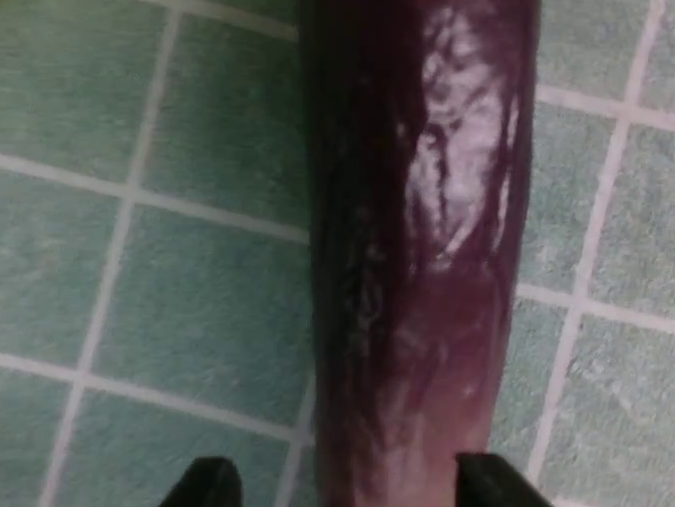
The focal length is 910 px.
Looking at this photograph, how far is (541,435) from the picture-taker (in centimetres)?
18.4

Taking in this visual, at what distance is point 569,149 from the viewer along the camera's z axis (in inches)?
7.37

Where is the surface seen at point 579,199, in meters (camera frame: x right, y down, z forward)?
(0.049, -0.011, 0.187)

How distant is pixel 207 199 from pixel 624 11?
3.66 inches

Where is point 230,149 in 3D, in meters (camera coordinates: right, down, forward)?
(-0.022, -0.022, 0.188)

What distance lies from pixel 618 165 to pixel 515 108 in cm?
4.9

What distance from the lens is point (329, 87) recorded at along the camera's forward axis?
0.150m

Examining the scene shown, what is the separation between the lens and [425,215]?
0.144 m

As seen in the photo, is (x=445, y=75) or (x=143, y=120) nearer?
(x=445, y=75)

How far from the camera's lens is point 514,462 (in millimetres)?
184

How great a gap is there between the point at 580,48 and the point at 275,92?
6.3 centimetres

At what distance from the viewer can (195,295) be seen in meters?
0.188

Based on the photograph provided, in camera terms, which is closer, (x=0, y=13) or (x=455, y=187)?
(x=455, y=187)

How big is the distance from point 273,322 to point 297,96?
0.047 m

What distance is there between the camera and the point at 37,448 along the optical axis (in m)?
0.187

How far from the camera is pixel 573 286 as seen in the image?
0.608 feet

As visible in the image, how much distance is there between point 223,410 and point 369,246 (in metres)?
0.060

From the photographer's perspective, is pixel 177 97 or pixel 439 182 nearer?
pixel 439 182

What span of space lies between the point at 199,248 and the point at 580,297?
3.09 inches

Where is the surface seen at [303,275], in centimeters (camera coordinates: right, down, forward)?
(-0.7, 0.5, 18.7)

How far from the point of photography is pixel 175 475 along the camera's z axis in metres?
0.186
